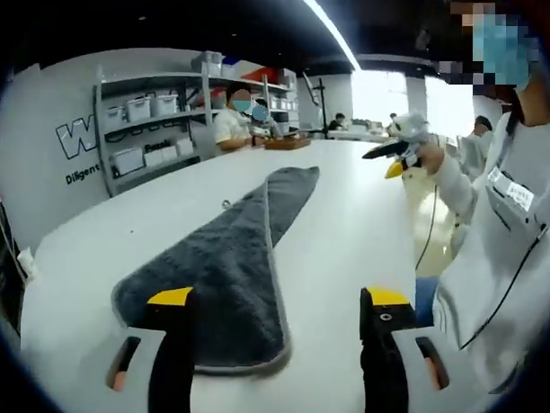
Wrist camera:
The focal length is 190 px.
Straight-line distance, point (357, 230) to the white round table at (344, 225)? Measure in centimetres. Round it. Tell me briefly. The estimated distance from the white round table at (344, 225) to point (357, 230) is 3 centimeters.
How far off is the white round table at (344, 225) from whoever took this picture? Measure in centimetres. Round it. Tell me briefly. The white round table at (344, 225) lies at roughly 37 centimeters from the camera.
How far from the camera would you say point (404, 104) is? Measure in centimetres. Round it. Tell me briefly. The z-distance from the camera to point (404, 104) is 413 centimeters.
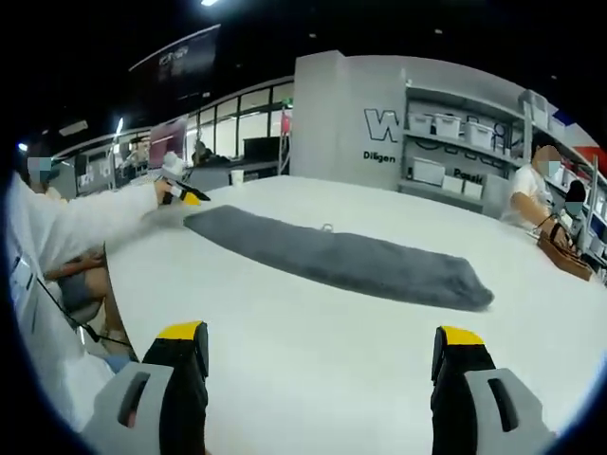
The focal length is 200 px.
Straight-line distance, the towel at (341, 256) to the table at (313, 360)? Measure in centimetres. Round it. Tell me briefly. The estimated distance from the table at (313, 360) to the towel at (341, 256) is 21 centimeters.
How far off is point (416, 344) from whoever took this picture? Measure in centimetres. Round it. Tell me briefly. Point (416, 344) lies at roughly 20 centimeters from the camera.
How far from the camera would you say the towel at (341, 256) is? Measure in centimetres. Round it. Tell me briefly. The z-distance from the camera to the towel at (341, 256) is 36 centimeters.
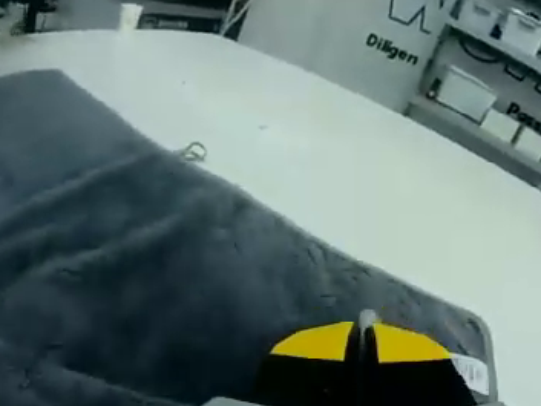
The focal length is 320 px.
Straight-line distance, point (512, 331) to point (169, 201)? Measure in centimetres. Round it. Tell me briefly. The estimated distance from point (169, 201) to point (512, 331) is 35 centimeters.
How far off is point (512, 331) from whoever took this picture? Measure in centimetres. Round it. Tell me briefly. Point (512, 331) lies at roughly 24 centimeters from the camera.
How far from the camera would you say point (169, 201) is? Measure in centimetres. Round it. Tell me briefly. The z-distance from the camera to point (169, 201) is 28 centimeters.
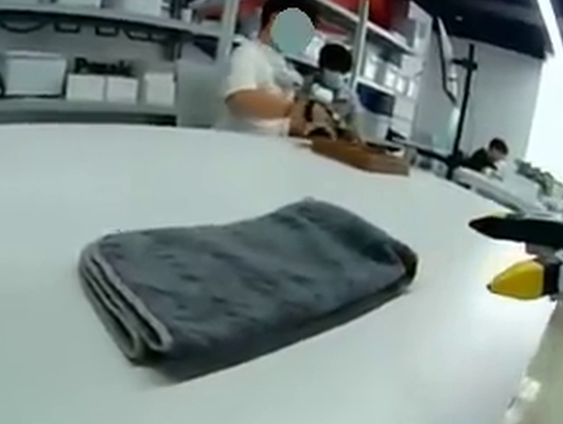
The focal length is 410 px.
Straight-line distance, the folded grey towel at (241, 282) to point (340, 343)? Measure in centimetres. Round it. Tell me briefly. The estimated distance from point (340, 343) to the folded grey towel at (241, 282) is 10 centimeters.
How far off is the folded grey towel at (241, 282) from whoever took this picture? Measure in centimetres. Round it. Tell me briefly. The folded grey towel at (241, 282) lies at roughly 33 centimeters from the camera.
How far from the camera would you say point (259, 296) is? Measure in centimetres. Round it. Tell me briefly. The z-distance from the camera to point (259, 296) is 32 centimeters.
